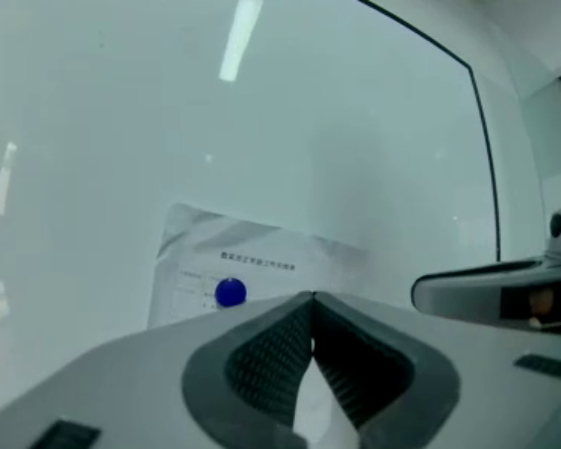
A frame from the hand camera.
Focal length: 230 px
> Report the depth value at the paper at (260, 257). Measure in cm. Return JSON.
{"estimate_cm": 23.0}
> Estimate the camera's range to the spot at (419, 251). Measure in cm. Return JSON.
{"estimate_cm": 29.1}
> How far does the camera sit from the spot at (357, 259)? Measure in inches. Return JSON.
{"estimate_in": 10.3}
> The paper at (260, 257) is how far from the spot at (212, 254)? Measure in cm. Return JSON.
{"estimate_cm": 4.6}
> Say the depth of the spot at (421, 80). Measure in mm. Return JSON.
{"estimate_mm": 314}
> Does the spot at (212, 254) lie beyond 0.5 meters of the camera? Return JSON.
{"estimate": false}
